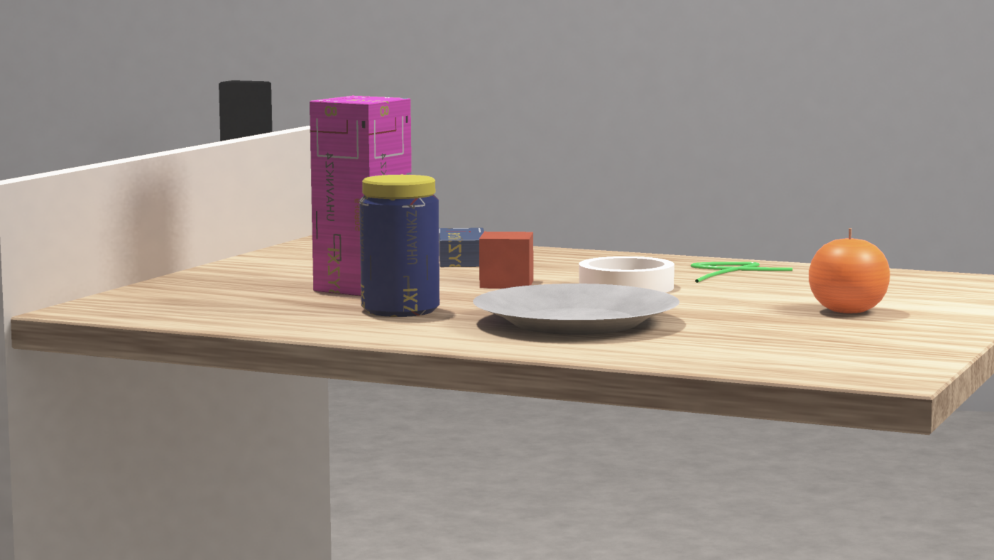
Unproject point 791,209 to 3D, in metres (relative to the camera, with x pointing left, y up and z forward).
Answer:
(-0.724, 0.174, 5.200)

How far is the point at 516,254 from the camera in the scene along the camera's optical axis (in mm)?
2091

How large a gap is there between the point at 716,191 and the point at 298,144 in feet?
9.582

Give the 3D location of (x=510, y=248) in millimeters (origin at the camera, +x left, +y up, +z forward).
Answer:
(-13, 31, 2091)

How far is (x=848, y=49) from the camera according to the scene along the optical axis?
510.0 cm

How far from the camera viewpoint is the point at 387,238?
6.339 feet

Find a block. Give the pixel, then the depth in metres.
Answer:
(505, 259), 2.093 metres

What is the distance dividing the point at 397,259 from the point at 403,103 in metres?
0.207

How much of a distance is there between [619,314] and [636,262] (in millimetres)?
206

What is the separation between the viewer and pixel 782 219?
17.091 feet

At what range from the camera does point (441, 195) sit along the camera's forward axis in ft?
17.822

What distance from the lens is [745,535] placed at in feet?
13.530

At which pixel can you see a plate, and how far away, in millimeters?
[576,307], 1968 millimeters

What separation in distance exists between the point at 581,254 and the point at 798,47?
294.2cm

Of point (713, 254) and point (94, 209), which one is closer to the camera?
point (94, 209)

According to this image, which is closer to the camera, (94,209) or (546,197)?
(94,209)

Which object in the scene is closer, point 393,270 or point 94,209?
point 393,270

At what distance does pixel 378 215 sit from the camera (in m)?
1.932

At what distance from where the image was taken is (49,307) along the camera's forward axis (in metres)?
2.008
